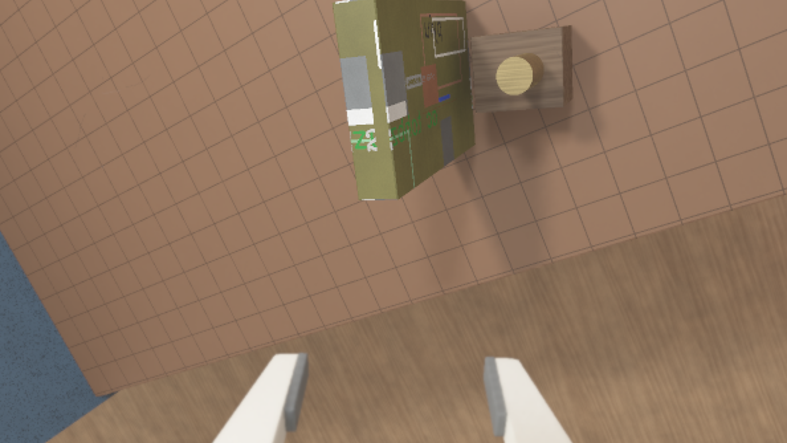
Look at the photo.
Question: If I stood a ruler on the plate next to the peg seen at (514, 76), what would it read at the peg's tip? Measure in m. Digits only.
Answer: 0.043

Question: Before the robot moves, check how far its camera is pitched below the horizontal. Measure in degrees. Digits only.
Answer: 62

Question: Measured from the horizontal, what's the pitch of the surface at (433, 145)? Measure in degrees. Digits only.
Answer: 90

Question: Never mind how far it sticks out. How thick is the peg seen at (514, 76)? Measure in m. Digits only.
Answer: 0.023

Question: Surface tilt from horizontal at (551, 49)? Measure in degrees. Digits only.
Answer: 0

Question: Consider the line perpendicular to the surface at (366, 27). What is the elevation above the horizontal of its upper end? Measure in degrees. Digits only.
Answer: 90

